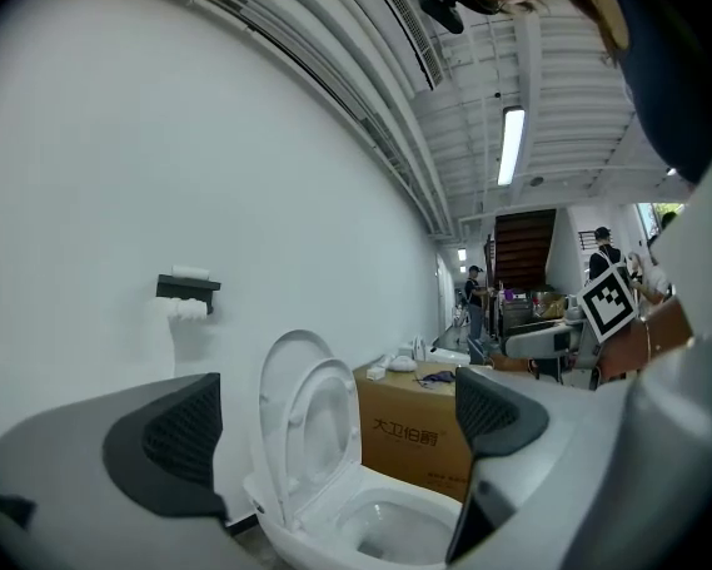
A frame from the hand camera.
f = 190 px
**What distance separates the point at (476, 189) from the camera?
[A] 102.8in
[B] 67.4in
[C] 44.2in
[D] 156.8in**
A

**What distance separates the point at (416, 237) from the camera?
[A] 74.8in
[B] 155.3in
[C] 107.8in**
C

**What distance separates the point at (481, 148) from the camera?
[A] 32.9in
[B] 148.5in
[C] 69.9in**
C

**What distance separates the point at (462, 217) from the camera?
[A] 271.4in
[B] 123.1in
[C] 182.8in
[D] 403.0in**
B

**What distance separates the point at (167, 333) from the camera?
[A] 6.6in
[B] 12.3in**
B

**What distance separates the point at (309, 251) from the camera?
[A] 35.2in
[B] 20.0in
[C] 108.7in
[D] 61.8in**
A

